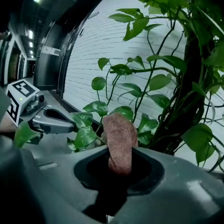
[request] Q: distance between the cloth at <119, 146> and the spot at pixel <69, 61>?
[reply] 147.4 cm
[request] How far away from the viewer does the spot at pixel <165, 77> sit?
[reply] 23.8 cm
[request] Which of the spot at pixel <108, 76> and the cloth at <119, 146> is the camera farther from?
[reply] the spot at pixel <108, 76>
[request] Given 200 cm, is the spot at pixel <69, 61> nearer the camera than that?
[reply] yep
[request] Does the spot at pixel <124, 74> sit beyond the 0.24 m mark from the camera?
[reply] nope
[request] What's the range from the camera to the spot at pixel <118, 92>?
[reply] 56.9 cm
